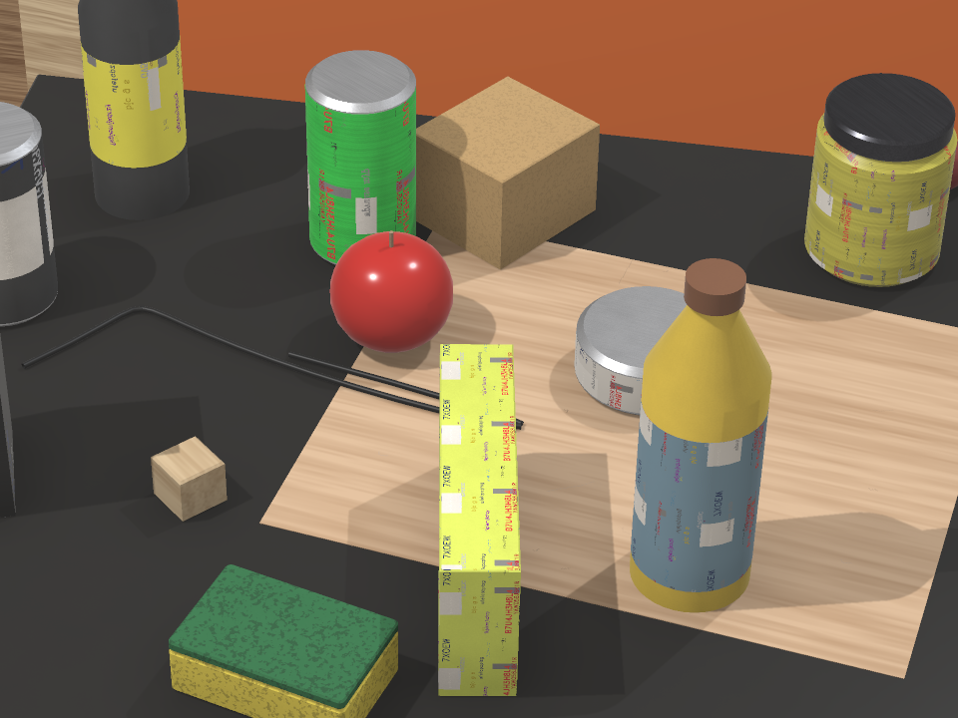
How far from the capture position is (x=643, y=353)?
4.988 feet

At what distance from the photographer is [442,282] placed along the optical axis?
154.5 centimetres

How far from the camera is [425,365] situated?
1564mm

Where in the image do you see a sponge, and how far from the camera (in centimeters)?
(281, 650), 133.2 centimeters

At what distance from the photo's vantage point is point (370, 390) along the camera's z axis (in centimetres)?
154.0

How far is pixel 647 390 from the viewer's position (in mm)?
1340

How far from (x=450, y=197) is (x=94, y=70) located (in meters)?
0.229

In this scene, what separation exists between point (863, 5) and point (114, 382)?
60.3 cm

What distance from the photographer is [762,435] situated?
4.441 ft

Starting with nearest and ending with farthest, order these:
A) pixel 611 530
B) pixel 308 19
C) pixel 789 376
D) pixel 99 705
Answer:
pixel 99 705
pixel 611 530
pixel 789 376
pixel 308 19

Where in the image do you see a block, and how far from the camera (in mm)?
[189, 478], 1441 mm

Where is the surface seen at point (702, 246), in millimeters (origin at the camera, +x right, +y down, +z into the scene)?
(139, -70, 1661)

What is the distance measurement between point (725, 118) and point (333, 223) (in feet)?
1.297

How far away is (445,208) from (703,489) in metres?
0.361

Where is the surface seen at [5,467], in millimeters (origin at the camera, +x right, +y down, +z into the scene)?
(-255, 58, 1434)

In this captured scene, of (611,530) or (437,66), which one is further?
(437,66)

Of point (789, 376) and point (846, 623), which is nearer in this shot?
point (846, 623)

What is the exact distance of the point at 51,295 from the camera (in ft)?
5.233

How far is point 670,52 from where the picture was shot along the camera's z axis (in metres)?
1.869
